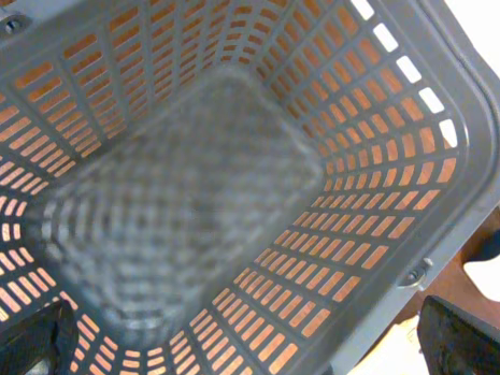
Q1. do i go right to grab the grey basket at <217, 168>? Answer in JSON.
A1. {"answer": false}

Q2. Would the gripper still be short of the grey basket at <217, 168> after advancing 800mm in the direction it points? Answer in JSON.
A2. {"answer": false}

